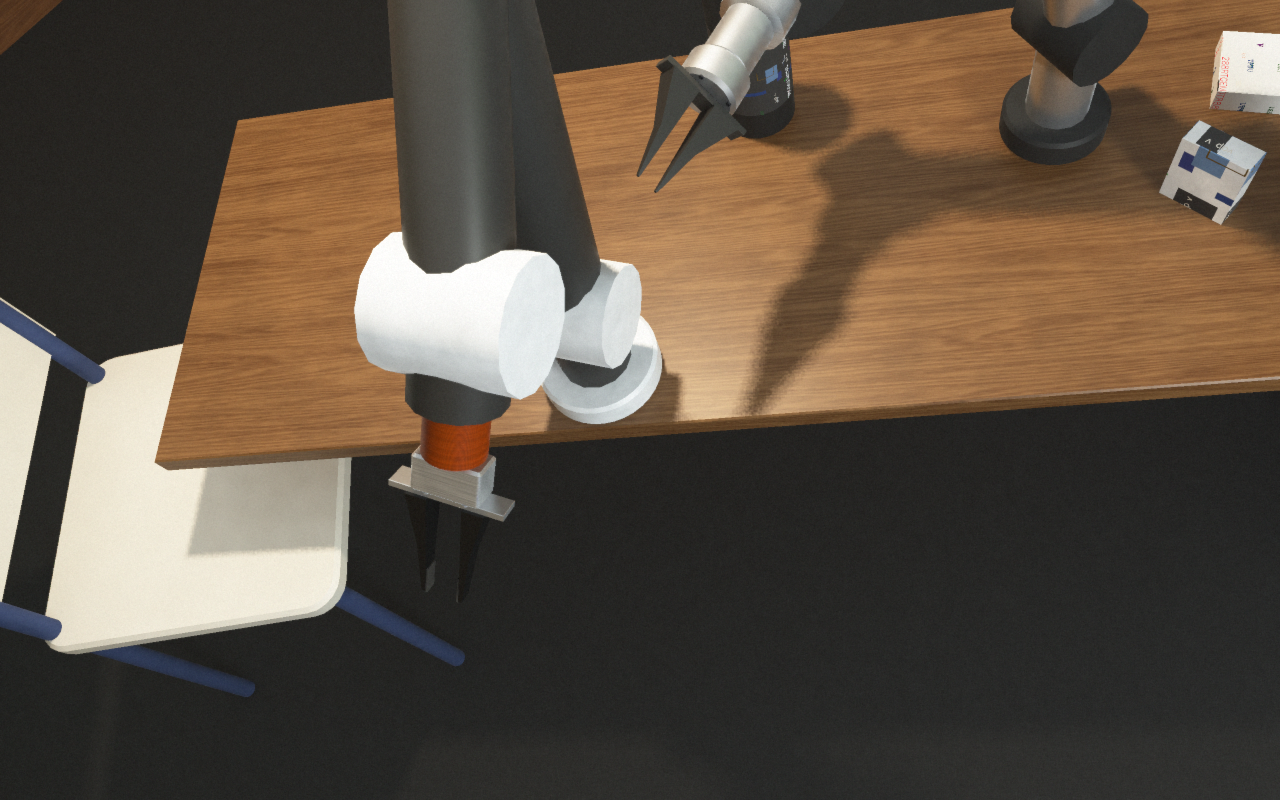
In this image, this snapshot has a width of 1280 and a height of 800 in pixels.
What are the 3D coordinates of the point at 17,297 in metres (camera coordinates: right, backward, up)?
(-1.403, -2.206, 0.231)

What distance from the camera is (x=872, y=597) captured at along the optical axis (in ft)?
5.044

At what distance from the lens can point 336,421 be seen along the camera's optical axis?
1129mm

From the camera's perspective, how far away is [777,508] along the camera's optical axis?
5.353ft

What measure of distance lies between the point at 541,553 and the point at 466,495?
0.948 m

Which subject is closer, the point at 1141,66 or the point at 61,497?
the point at 1141,66

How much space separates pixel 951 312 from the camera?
1030mm

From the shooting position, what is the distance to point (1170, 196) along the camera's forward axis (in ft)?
3.387

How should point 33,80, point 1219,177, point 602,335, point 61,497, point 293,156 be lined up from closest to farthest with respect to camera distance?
point 602,335, point 1219,177, point 293,156, point 61,497, point 33,80

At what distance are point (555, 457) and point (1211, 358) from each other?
1.081 m

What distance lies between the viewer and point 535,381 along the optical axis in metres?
0.700

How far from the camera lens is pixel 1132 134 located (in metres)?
1.078

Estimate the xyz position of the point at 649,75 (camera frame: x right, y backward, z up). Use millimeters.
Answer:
(12, -1261, 418)

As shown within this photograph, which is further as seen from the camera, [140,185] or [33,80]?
[33,80]

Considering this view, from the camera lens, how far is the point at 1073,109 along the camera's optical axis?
40.65 inches

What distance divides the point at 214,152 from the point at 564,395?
1.638m

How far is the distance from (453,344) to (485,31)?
202 millimetres
